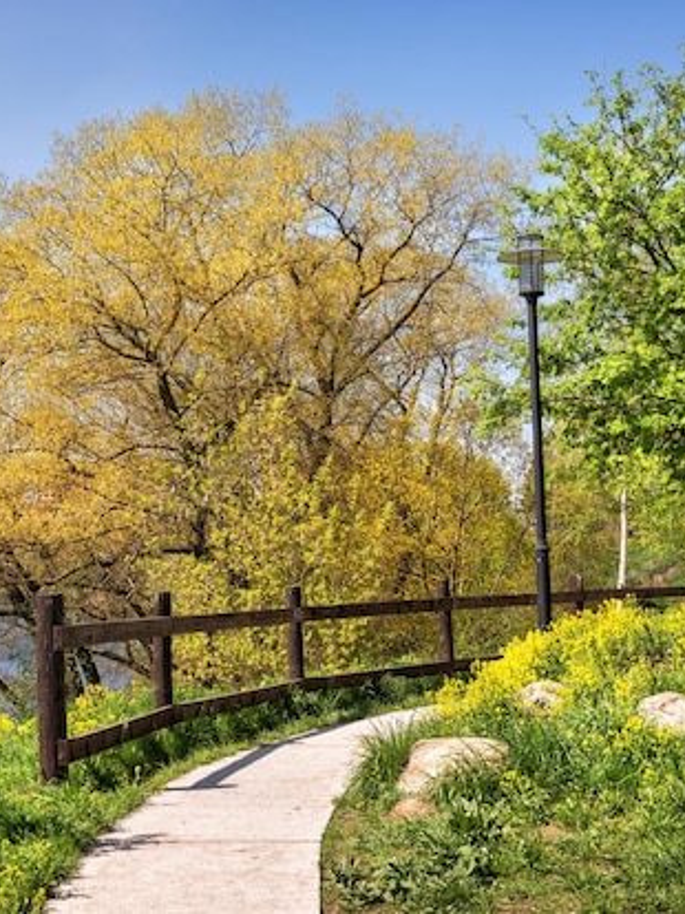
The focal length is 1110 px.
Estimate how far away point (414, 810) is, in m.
7.637
